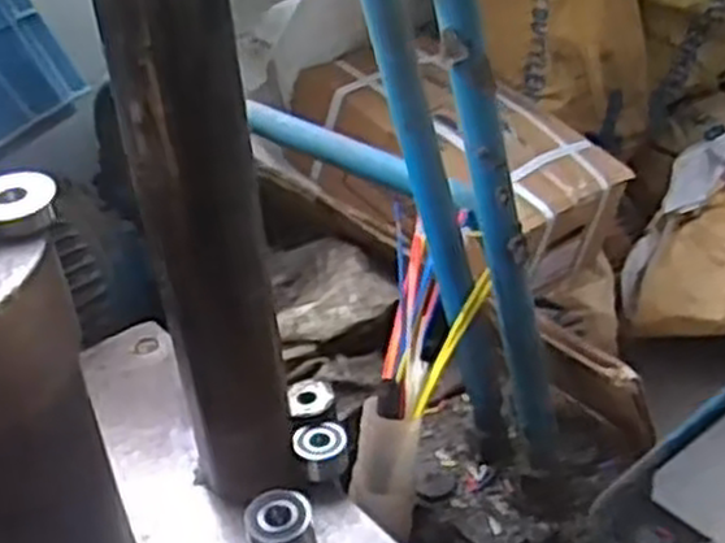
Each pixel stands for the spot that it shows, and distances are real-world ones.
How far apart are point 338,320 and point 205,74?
1.349 ft

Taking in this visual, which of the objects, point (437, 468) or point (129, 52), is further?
point (437, 468)

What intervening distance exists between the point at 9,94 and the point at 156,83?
12.82 inches

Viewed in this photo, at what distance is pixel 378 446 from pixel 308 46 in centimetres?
63.3

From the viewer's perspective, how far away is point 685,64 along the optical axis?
147.7 centimetres

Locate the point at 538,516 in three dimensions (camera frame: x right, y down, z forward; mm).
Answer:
(134, 186, 742)

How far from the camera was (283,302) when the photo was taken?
3.349 ft

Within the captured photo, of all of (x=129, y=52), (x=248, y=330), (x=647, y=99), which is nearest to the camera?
(x=129, y=52)

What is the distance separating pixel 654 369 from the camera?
52.15 inches

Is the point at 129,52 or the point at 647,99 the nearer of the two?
the point at 129,52

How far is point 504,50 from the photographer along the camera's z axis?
4.438 feet

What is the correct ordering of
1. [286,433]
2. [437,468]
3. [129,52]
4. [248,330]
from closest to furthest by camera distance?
[129,52] → [248,330] → [286,433] → [437,468]

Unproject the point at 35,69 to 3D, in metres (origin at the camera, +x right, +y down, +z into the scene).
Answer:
(-0.249, -0.154, 0.754)

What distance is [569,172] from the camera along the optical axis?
3.756 feet

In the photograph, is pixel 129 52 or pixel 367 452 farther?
pixel 367 452

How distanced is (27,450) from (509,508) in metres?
0.366

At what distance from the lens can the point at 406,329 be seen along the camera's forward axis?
0.718 meters

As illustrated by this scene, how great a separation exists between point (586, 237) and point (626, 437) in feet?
1.401

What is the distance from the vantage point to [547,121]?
48.46 inches

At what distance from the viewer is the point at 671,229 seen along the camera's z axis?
4.659 ft

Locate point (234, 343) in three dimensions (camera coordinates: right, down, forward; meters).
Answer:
(-0.076, 0.043, 0.583)

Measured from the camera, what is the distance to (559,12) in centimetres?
130.8

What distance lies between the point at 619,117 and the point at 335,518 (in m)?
0.907
